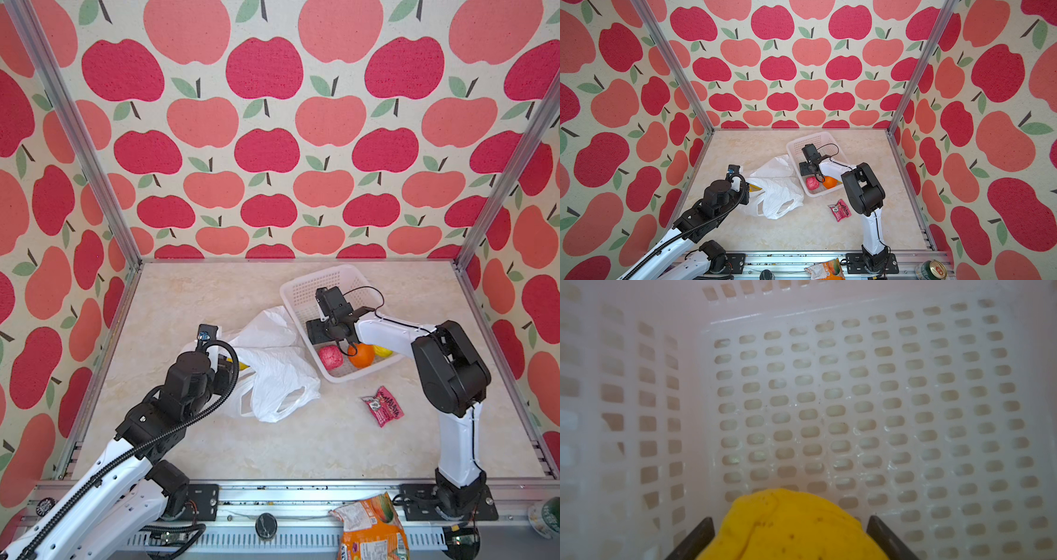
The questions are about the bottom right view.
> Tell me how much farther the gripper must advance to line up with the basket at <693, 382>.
5.0 centimetres
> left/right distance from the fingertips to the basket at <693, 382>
left: 5.4 centimetres
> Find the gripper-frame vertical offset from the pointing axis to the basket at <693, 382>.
up: 5.1 centimetres
